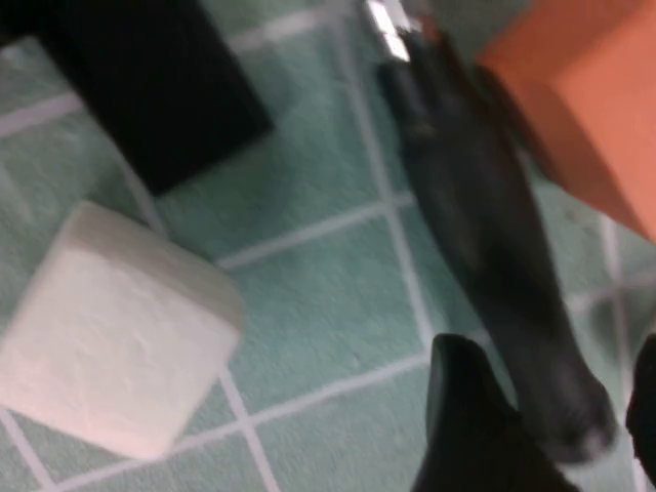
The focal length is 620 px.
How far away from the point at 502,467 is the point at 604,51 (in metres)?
0.063

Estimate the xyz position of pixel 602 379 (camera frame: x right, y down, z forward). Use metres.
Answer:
(0.071, 0.031, 0.161)

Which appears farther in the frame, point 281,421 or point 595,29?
point 281,421

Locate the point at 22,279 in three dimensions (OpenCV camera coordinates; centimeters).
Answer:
(-6.2, 0.4, 12.8)

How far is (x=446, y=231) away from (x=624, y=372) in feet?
0.256

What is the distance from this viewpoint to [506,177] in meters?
0.113

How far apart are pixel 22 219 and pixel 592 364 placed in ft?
0.450

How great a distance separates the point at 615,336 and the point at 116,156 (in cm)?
12.5

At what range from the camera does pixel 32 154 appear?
0.120m

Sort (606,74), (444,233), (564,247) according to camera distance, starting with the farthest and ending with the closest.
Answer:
(564,247) → (444,233) → (606,74)

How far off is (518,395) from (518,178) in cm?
4.7

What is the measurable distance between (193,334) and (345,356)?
0.045m

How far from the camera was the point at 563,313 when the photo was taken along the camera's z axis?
125mm

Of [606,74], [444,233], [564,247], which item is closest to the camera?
[606,74]

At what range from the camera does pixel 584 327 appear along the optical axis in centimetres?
15.5

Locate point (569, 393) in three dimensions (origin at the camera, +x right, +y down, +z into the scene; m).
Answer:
(0.049, 0.027, 0.126)

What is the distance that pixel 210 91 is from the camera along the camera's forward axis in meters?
0.115

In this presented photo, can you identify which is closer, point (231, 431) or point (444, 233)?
point (444, 233)

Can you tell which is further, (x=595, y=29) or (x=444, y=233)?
(x=444, y=233)

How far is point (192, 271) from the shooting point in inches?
4.61

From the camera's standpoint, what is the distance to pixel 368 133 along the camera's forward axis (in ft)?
0.420

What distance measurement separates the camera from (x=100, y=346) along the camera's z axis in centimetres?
11.1

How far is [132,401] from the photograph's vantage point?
114 mm
